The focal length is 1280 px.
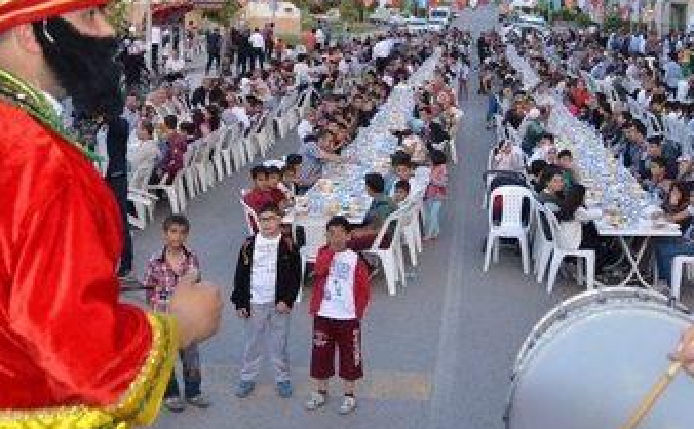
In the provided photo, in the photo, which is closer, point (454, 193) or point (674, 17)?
point (454, 193)

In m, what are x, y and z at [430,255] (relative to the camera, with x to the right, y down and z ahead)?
(0.87, 0.43, 13.33)

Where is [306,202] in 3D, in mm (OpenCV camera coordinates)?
(-373, -117, 12086)

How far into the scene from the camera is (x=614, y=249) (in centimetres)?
1181

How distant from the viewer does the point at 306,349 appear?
374 inches

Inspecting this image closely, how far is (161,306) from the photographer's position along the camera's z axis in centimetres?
788

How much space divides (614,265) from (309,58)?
22300 mm

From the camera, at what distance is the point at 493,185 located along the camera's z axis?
13515 mm

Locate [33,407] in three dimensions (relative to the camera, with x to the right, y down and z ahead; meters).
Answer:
(-0.66, 0.40, 2.76)

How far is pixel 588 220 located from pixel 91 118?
28.8ft

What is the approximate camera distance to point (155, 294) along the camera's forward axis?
782 centimetres

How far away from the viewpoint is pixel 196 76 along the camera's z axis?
41443 millimetres

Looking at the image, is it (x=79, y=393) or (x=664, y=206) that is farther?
(x=664, y=206)

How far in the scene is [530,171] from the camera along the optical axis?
557 inches

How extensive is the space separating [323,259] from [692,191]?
5.12 metres

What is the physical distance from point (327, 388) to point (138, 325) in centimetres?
563

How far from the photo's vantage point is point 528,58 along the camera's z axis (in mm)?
43736

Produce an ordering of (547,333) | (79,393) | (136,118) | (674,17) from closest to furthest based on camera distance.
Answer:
(79,393) < (547,333) < (136,118) < (674,17)

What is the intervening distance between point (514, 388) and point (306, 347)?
6442 mm

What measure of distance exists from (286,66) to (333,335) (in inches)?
973

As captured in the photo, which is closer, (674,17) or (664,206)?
(664,206)

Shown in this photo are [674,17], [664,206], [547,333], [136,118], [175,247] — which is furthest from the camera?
[674,17]

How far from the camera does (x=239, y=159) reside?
20329 mm
